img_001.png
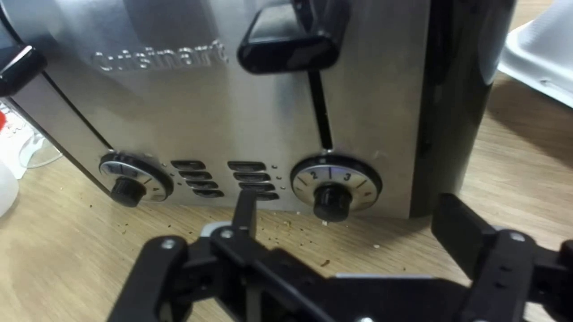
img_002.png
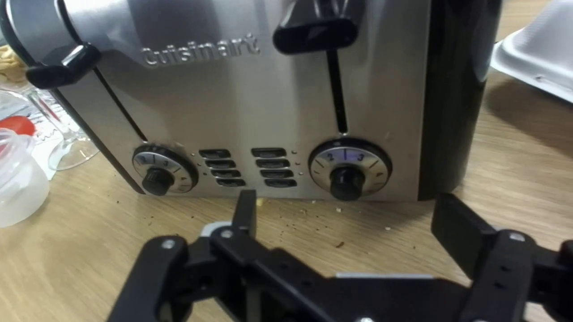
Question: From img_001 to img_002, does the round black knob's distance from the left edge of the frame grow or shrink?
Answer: Shrink

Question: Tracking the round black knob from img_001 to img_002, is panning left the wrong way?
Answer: No

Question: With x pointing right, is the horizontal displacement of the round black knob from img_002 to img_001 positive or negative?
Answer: Positive

